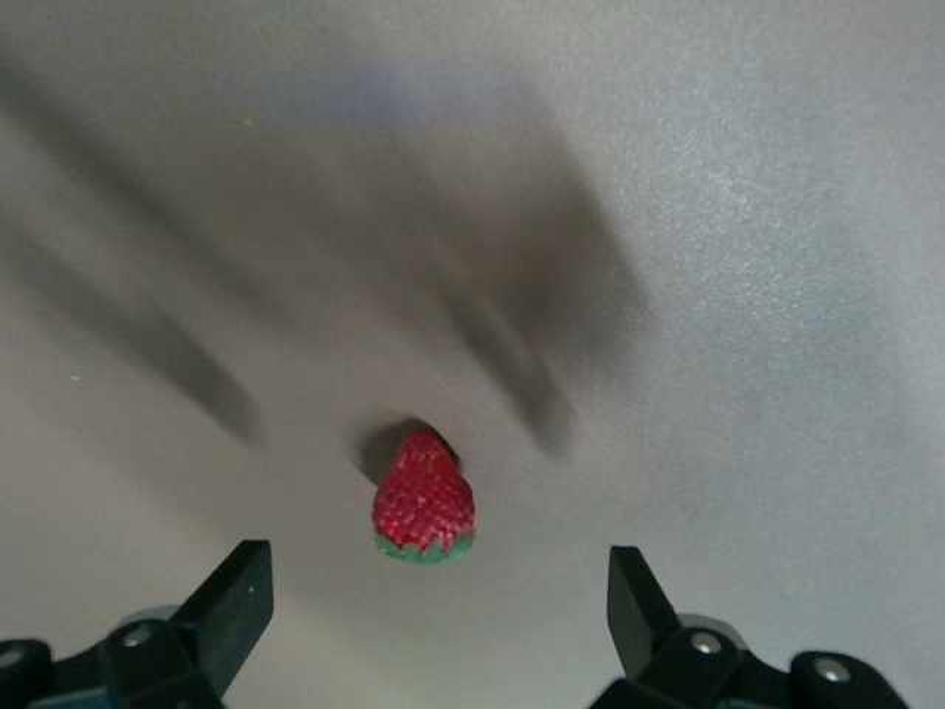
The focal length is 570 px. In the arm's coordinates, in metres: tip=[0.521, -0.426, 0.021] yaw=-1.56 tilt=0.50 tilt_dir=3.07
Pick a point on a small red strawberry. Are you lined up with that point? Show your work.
Small red strawberry: pixel (424, 510)
Going straight down, the gripper lands at: (442, 567)
Offset right in the image ≈ -0.004 m
Offset up in the image ≈ 0.019 m
Image right, in the arm's axes = (cos(yaw), sin(yaw)) = (cos(-1.56), sin(-1.56)) = (0.011, -1.000)
Image up, in the arm's axes = (-sin(yaw), cos(yaw)) = (1.000, 0.011)
Move = offset right × image right + offset up × image up = -0.004 × (0.011, -1.000) + 0.019 × (1.000, 0.011) = (0.019, 0.004) m
New position = tip + move = (0.521, -0.426) + (0.019, 0.004) = (0.540, -0.422) m
Length of the move = √(0.019² + 0.004²) = 0.019 m
Lined up (within 0.02 m)? 0.019 < 0.02, so yes
